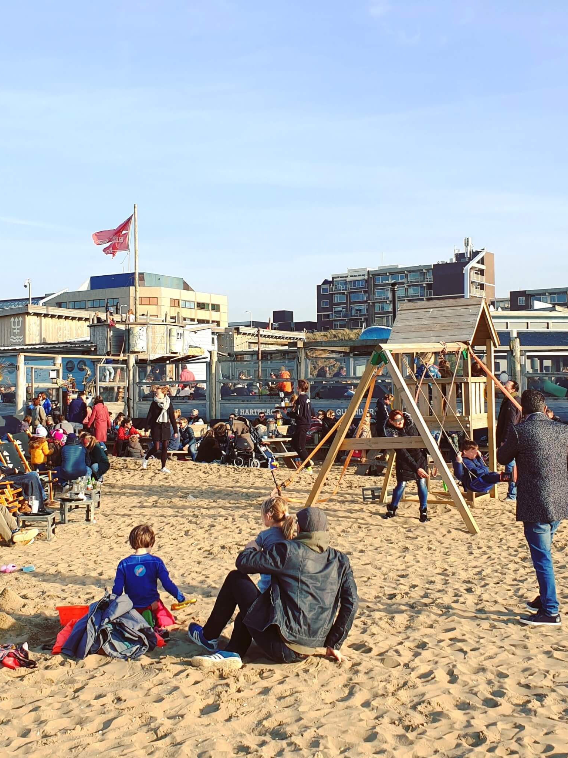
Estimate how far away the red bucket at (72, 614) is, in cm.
566.0
